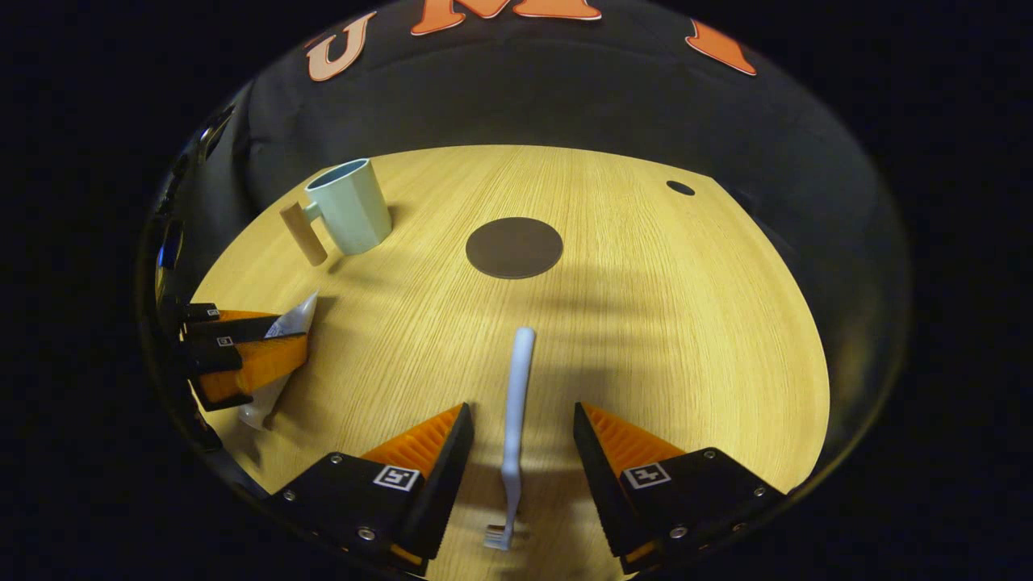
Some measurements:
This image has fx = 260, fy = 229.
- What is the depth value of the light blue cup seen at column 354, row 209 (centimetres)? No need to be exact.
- The depth of the light blue cup seen at column 354, row 209 is 20 centimetres.
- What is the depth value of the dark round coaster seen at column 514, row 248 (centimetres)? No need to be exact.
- The depth of the dark round coaster seen at column 514, row 248 is 23 centimetres.
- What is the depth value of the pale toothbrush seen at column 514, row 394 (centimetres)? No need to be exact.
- The depth of the pale toothbrush seen at column 514, row 394 is 15 centimetres.
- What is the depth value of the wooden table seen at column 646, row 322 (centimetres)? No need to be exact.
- The depth of the wooden table seen at column 646, row 322 is 18 centimetres.
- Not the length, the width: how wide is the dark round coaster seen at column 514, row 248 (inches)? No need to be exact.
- The dark round coaster seen at column 514, row 248 has a width of 4 inches.
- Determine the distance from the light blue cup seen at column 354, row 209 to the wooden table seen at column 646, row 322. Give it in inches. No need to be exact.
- The real-world distance between the light blue cup seen at column 354, row 209 and the wooden table seen at column 646, row 322 is approximately 11 inches.
